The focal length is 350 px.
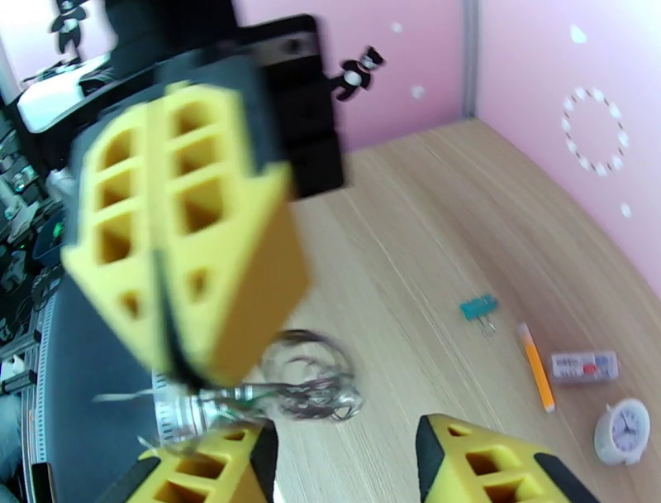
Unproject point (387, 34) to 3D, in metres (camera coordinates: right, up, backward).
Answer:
(0.103, 0.516, -0.661)

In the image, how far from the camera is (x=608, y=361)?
368 millimetres

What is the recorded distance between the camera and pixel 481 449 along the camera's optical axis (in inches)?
2.69

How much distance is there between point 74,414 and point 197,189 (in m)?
0.663

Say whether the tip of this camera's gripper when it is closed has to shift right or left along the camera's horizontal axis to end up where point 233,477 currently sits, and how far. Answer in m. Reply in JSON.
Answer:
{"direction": "left", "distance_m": 0.025}

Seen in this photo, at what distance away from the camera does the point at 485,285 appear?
1.655ft

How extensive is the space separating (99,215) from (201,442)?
58 millimetres

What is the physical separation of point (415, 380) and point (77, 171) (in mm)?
438

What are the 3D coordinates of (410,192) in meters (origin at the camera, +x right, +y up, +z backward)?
(0.132, 0.132, -0.660)

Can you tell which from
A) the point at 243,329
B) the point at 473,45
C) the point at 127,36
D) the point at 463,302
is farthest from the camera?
the point at 473,45

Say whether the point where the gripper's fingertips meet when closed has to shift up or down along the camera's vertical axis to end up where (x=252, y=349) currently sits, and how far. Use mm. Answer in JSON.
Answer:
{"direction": "up", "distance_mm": 32}

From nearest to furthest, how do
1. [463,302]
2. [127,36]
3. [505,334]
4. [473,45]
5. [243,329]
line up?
[243,329], [127,36], [505,334], [463,302], [473,45]

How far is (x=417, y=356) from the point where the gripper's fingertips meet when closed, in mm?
384

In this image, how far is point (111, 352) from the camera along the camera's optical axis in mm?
510

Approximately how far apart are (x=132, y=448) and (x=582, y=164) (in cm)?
97.1

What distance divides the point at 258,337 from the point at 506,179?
2.344 ft

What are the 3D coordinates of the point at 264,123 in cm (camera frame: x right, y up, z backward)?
(-1.5, 2.6, -6.3)

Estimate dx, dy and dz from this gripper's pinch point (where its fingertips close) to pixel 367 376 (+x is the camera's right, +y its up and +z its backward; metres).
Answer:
(0.031, -0.103, -0.354)

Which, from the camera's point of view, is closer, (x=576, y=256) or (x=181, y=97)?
(x=181, y=97)

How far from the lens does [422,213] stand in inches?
24.38

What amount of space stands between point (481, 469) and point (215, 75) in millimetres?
118

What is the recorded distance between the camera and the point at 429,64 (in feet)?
2.466

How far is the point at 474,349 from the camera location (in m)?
0.444

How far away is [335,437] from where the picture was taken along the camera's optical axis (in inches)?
15.55

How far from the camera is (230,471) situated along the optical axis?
0.062 meters

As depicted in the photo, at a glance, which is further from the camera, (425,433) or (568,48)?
(568,48)

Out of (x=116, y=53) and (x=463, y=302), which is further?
(x=463, y=302)
